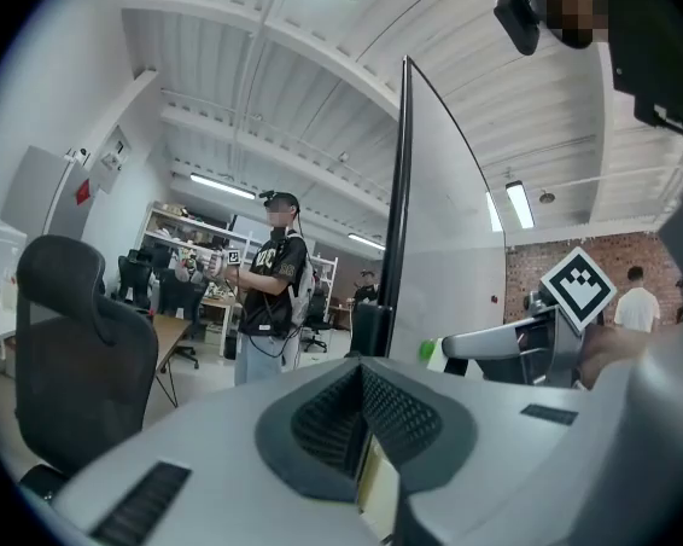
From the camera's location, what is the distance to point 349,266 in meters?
4.890

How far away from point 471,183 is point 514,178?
266.5 centimetres

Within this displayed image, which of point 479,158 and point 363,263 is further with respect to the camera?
point 363,263

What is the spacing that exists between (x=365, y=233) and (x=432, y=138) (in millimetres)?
4543

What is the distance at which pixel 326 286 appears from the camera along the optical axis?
15.790 feet

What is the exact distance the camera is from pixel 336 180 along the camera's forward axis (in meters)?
2.901

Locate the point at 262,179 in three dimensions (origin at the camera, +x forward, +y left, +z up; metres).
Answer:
(3.375, 1.656, 1.903)

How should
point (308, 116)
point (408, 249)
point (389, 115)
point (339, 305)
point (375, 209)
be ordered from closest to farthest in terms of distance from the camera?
point (408, 249)
point (389, 115)
point (308, 116)
point (375, 209)
point (339, 305)

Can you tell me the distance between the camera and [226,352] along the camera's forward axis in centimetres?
247.9

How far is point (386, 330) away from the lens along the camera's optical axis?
176 millimetres

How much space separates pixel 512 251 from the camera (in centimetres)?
281.3

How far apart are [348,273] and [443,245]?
4.584 meters

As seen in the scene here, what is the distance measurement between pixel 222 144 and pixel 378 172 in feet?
8.697

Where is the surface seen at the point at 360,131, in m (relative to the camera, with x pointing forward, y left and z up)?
(1.890, -0.198, 1.758)

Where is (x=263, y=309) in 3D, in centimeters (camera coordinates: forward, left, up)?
(90.8, 40.3, -19.1)

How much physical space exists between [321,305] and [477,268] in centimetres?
391.4

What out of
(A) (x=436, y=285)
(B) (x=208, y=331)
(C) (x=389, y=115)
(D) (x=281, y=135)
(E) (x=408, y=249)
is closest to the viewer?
(E) (x=408, y=249)

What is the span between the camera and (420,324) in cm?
23.4

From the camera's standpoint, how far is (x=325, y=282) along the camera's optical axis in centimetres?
476.3

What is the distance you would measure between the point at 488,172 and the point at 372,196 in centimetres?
205.4

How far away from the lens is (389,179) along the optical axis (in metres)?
2.715

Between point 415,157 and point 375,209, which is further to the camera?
point 375,209
